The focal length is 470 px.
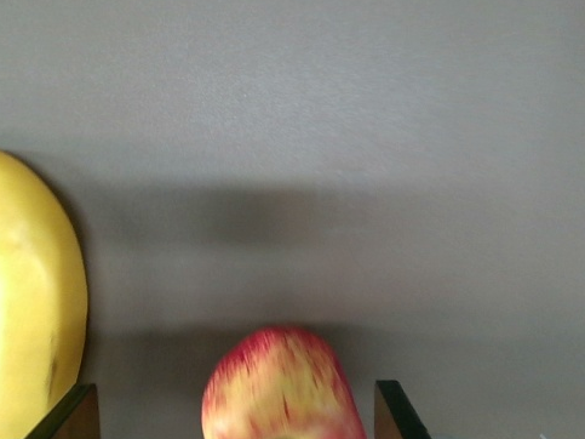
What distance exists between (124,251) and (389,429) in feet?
0.501

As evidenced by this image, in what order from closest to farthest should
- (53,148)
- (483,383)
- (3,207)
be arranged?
(3,207), (53,148), (483,383)

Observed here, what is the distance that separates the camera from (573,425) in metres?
0.250

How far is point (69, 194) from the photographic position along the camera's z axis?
0.737 feet

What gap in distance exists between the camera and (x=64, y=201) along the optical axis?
225 mm

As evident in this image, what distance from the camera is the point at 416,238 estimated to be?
23.2 cm

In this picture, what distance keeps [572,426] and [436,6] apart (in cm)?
22.2

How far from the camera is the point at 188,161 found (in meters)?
0.223

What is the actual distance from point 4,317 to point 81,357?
0.047 metres

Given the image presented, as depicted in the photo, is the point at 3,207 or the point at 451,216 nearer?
the point at 3,207

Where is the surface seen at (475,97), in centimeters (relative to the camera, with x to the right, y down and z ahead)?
(8.6, -5.7, 22.3)

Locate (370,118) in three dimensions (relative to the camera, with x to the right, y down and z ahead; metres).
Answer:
(0.036, -0.048, 0.223)

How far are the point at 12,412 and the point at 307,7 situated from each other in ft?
0.742

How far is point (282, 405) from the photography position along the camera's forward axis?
0.596ft

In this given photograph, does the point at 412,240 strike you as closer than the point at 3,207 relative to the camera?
No

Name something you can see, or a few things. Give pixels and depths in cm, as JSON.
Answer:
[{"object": "apple", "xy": [284, 422], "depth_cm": 18.1}, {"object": "banana", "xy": [23, 294], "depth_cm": 19.7}]

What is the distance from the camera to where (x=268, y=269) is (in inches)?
9.16

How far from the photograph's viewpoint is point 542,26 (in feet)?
0.720
